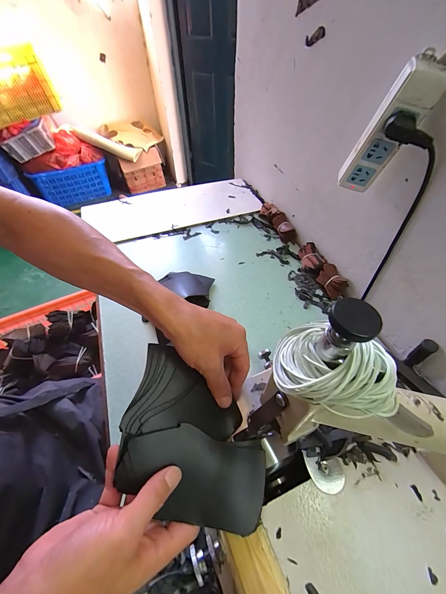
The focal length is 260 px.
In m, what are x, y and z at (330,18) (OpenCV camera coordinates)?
(0.186, -0.483, 0.442)

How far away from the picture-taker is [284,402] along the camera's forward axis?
19.1 centimetres

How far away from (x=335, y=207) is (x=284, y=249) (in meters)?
0.17

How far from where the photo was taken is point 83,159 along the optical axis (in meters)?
2.18

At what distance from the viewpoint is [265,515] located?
24.2 cm

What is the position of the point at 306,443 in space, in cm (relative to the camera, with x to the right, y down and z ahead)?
(9.1, 16.0, 27.8)

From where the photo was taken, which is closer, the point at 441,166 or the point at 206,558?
the point at 206,558

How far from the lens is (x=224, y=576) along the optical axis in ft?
0.95

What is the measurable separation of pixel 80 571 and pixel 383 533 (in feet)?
0.83

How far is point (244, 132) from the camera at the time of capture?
0.95 metres

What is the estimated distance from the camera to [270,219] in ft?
2.60

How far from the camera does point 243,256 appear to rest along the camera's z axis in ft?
2.31

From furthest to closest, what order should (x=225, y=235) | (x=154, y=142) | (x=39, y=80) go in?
1. (x=154, y=142)
2. (x=39, y=80)
3. (x=225, y=235)

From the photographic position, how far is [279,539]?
0.758 feet

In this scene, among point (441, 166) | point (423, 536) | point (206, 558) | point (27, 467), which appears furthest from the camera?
point (441, 166)

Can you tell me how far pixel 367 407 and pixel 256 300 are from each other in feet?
1.54

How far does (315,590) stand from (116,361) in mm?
420

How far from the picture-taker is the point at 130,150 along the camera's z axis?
2.25 metres

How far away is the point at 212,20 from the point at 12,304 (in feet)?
7.18

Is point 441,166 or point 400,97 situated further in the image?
point 441,166

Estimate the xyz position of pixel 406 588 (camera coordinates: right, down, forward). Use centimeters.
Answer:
(15.4, 24.5, 21.4)

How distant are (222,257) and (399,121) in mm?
448

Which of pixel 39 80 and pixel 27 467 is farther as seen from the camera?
pixel 39 80
